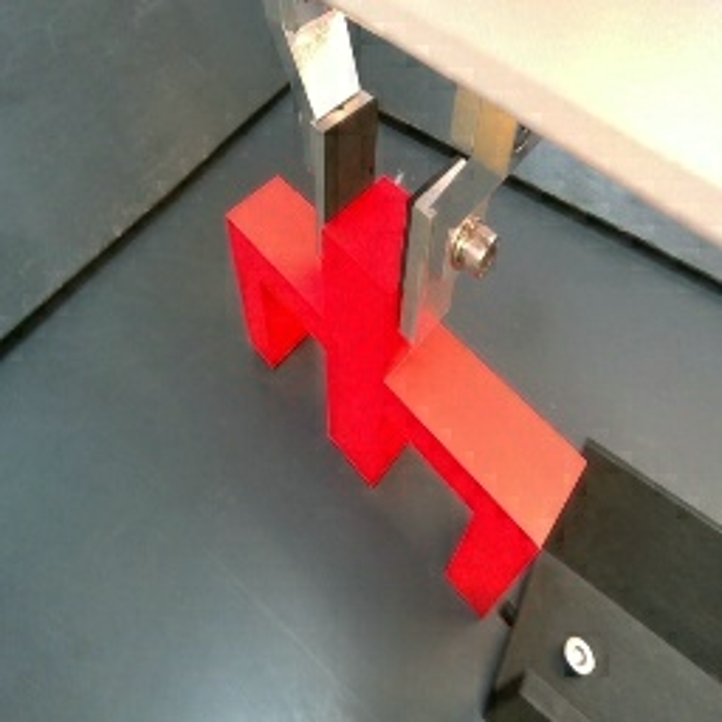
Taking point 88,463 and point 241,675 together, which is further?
point 88,463

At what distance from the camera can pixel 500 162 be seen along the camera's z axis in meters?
0.103

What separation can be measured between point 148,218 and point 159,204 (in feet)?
0.038

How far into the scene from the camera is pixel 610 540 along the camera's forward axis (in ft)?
0.579

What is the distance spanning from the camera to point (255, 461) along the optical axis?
0.214m

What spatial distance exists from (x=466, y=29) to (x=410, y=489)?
6.35 inches

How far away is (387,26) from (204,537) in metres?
0.174

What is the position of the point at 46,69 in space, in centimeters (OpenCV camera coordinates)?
(-17.6, -12.8, 25.2)

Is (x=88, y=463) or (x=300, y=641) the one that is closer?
(x=300, y=641)

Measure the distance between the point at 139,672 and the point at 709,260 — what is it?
0.339 m

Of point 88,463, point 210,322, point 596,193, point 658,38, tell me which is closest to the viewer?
point 658,38

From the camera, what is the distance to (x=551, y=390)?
0.232 m

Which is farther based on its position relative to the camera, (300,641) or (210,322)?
(210,322)

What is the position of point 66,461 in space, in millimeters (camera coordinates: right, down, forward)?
(-140, 36, 214)

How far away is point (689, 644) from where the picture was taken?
0.168 meters

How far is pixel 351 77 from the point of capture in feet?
0.450

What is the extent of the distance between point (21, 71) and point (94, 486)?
18.1 cm

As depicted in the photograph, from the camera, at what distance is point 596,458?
176mm

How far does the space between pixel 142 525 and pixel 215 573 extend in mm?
40

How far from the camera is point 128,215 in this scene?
27.9 cm

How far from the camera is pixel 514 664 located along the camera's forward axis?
168 mm

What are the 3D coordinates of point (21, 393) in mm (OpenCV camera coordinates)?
(-175, 12, 231)

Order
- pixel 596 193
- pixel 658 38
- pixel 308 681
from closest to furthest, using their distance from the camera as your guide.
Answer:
pixel 658 38 < pixel 308 681 < pixel 596 193
